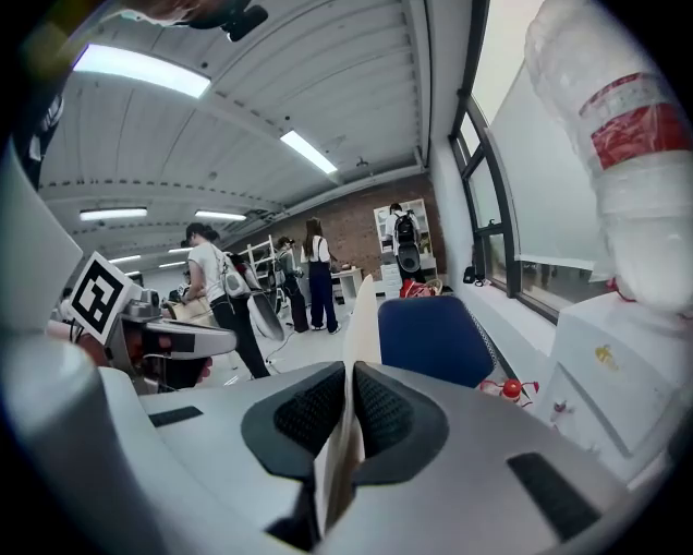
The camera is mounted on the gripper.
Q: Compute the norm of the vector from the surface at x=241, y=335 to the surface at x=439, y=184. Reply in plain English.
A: Taking depth into account, the surface at x=241, y=335 and the surface at x=439, y=184 are 3.53m apart.
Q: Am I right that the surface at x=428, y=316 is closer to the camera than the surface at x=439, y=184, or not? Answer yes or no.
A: yes
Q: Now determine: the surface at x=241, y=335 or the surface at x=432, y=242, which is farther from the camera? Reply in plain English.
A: Of the pair the surface at x=241, y=335 and the surface at x=432, y=242, the one farther out is the surface at x=432, y=242.
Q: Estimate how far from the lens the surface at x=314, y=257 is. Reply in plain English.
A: Along the camera's viewing axis, the surface at x=314, y=257 is 2.27m out.
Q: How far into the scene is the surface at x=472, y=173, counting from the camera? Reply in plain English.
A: The depth of the surface at x=472, y=173 is 1.69m.
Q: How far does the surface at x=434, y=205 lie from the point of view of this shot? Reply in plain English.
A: The picture puts the surface at x=434, y=205 at a depth of 3.15m.
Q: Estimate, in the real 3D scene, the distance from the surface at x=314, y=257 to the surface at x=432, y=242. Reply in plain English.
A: A straight line from the surface at x=314, y=257 to the surface at x=432, y=242 would be 2.56m long.
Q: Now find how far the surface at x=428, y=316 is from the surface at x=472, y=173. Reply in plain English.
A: Taking depth into account, the surface at x=472, y=173 and the surface at x=428, y=316 are 2.39m apart.
